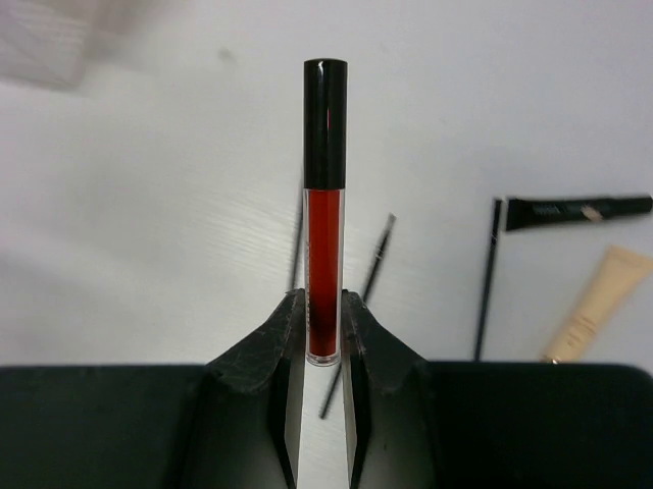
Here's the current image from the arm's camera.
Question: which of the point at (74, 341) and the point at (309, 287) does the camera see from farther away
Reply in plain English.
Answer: It would be the point at (74, 341).

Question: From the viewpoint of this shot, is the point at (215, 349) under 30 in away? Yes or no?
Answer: yes

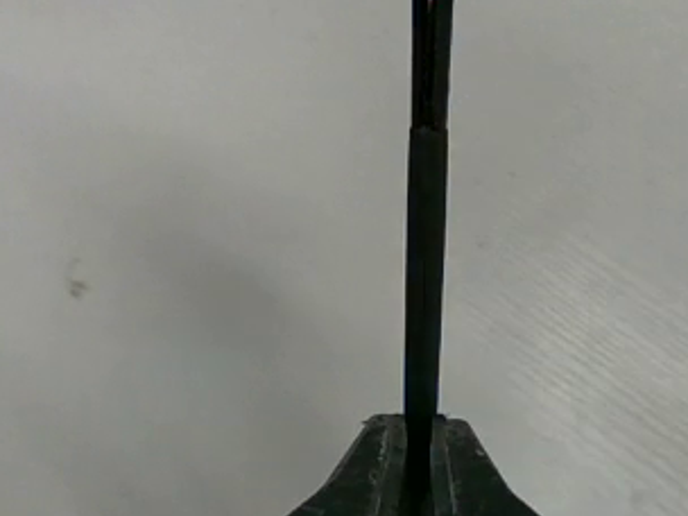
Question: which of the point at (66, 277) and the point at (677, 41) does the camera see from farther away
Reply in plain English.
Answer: It would be the point at (66, 277).

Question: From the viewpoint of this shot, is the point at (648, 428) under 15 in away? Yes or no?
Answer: yes

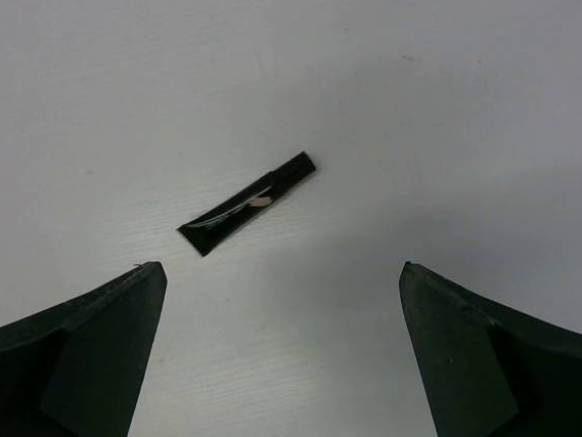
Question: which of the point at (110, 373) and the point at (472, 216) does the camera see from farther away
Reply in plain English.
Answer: It would be the point at (472, 216).

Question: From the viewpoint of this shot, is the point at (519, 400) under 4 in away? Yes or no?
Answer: yes

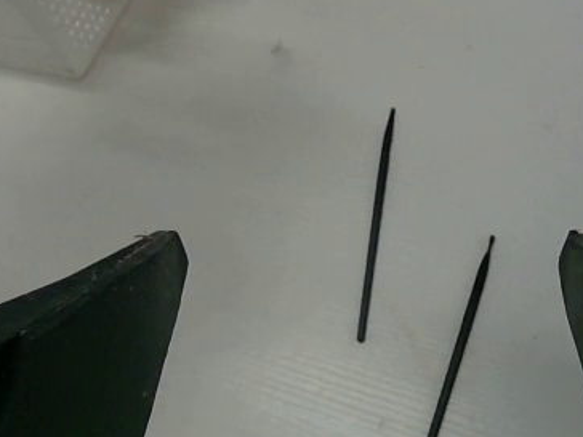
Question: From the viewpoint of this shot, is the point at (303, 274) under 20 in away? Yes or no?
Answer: yes

